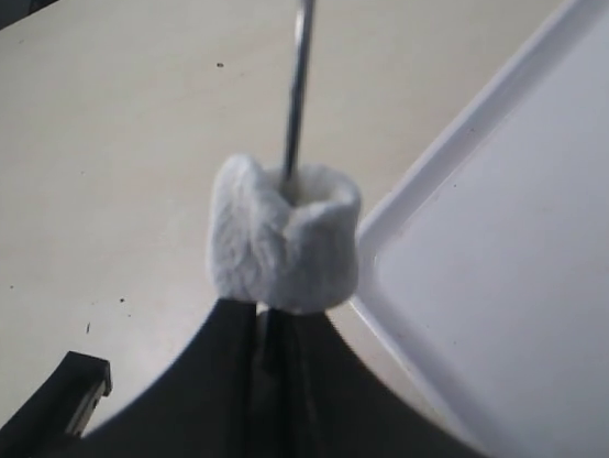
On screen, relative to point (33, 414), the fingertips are higher.
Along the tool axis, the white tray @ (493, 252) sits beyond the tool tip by 13.5cm.
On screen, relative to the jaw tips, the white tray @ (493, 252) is higher.
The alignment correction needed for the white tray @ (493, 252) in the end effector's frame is 11.2cm to the right and 5.9cm down.
